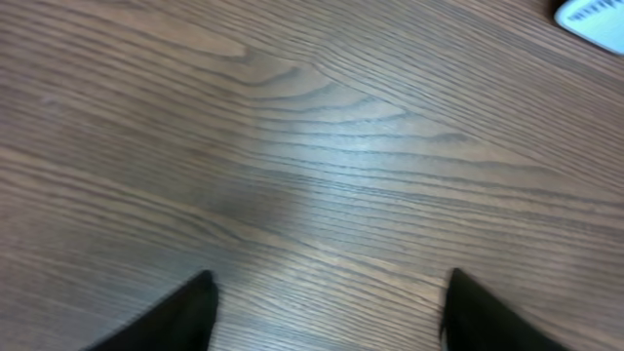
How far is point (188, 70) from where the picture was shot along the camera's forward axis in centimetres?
22.4

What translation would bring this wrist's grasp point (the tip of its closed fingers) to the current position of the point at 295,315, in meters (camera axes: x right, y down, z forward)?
(-0.013, 0.077, 0.155)

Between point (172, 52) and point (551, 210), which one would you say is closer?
point (172, 52)

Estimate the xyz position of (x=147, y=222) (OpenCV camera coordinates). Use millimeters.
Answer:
(-121, 34, 229)

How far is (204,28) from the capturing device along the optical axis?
0.731ft

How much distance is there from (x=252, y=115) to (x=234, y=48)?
49mm

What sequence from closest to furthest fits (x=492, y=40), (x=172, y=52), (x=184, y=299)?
(x=184, y=299) → (x=172, y=52) → (x=492, y=40)

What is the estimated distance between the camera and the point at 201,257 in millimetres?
236

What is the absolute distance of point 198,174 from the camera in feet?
0.757

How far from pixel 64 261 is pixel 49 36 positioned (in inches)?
6.12

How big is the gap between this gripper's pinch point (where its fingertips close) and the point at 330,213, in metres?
0.152

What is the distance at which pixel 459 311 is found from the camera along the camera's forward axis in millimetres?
75

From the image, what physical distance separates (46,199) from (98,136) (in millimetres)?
57

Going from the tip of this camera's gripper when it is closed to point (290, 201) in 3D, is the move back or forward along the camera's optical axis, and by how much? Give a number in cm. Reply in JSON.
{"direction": "forward", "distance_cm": 14.6}

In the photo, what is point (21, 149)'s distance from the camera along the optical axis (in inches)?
8.42

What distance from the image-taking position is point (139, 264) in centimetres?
23.1

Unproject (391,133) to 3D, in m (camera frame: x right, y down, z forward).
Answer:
(0.061, -0.034, 0.248)

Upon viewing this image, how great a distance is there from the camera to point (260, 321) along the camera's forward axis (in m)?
0.246

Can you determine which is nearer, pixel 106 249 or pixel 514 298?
pixel 106 249

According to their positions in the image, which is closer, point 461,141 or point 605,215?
point 461,141

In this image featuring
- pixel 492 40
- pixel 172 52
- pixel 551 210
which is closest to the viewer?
pixel 172 52

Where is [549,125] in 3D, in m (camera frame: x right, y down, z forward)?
(0.200, -0.043, 0.266)

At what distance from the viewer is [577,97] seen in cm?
26.7

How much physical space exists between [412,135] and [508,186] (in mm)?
97

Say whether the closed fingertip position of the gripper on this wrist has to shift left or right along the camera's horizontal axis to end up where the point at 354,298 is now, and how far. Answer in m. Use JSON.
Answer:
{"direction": "right", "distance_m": 0.034}

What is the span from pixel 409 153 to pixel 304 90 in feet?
0.313

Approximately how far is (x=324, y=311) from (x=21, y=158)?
0.798 ft
